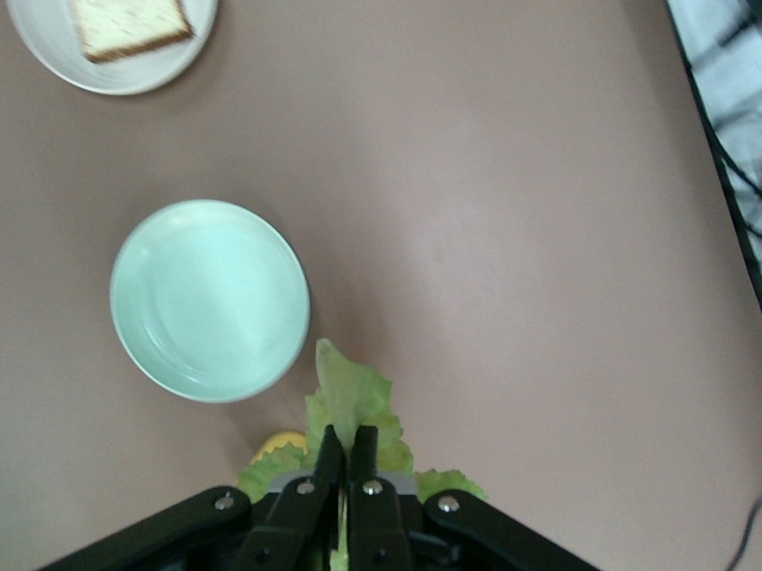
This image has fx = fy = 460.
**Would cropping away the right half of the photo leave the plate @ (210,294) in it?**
Yes

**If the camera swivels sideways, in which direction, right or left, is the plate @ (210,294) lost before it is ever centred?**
Right

